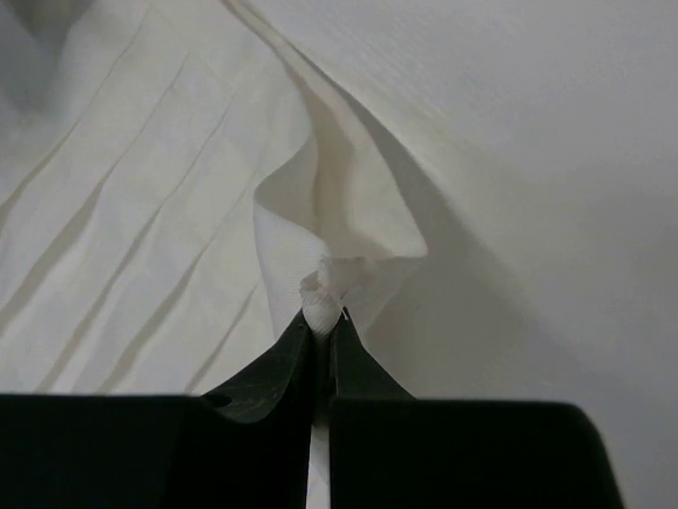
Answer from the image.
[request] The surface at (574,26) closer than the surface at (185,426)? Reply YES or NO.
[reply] NO.
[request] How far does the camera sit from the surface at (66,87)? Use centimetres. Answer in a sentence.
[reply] The surface at (66,87) appears at a camera distance of 30 cm.
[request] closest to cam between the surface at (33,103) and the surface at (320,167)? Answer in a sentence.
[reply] Of the surface at (33,103) and the surface at (320,167), the shallower in depth is the surface at (320,167).
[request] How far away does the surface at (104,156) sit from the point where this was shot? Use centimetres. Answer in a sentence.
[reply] Seen from the camera, the surface at (104,156) lies at a depth of 29 cm.
